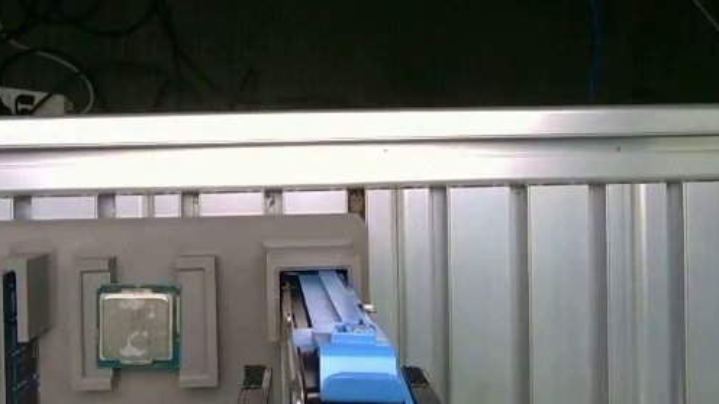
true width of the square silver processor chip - 34 mm.
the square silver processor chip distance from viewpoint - 254 mm.
